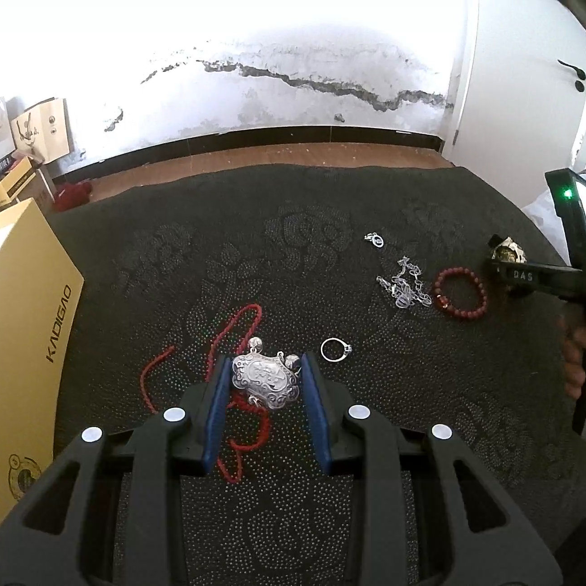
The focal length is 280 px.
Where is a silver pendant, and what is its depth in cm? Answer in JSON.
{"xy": [265, 381], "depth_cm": 11.1}
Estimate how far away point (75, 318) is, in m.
0.216
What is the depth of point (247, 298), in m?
0.223
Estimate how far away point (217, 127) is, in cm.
125.3
